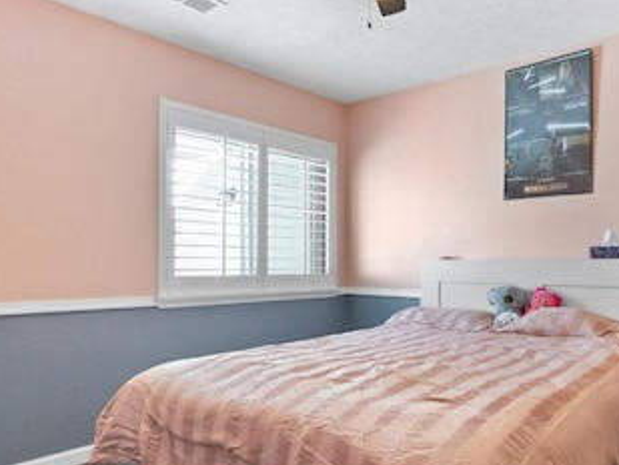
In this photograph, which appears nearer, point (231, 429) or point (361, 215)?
point (231, 429)

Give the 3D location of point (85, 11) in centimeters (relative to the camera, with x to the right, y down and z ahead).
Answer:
(-124, -125, 320)

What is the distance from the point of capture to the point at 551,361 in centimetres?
204

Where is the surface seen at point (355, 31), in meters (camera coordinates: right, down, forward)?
(0.31, -1.23, 3.22)

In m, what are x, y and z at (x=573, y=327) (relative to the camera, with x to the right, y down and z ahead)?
(1.49, 0.53, 2.65)

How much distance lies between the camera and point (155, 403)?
75.3 inches

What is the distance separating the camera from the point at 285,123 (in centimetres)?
423

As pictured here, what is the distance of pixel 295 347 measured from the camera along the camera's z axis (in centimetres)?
252

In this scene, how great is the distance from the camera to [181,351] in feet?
11.4

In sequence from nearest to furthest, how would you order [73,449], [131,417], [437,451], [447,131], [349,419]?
[437,451], [349,419], [131,417], [73,449], [447,131]

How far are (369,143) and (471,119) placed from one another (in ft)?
3.36

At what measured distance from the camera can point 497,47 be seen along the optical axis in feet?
10.9

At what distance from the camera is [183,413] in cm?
178

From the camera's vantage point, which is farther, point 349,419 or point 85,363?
point 85,363

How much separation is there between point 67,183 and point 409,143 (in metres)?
2.49

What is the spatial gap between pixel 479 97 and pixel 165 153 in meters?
2.25

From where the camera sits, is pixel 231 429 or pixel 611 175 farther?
pixel 611 175

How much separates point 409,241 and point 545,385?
101 inches

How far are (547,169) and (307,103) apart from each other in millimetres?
2056

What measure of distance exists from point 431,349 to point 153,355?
6.02 ft

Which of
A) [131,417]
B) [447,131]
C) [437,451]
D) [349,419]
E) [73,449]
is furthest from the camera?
[447,131]

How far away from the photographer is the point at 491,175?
11.9 feet

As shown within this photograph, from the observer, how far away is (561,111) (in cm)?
325
